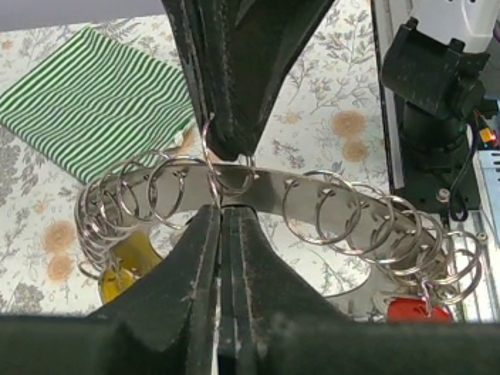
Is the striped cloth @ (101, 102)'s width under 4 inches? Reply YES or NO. NO
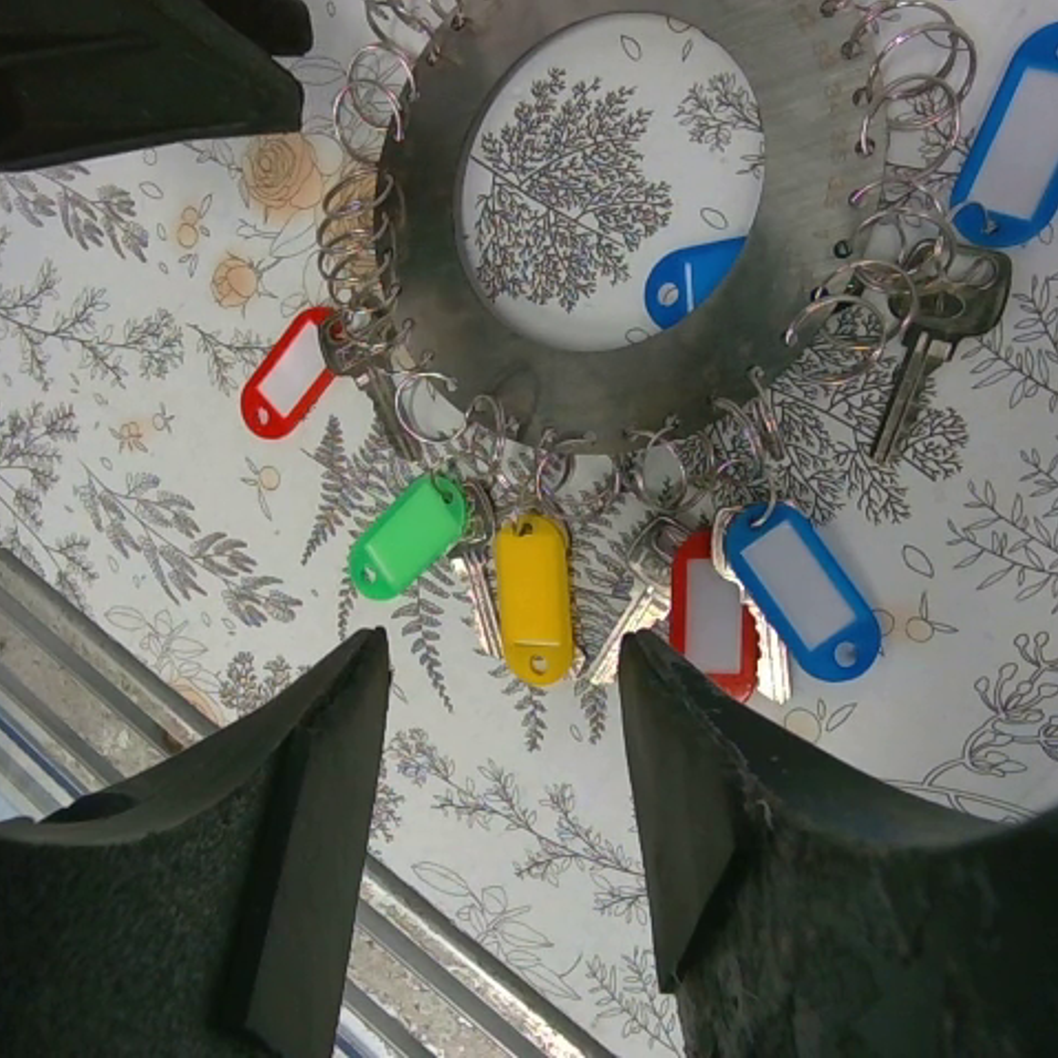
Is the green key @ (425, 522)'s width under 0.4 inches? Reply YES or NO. NO
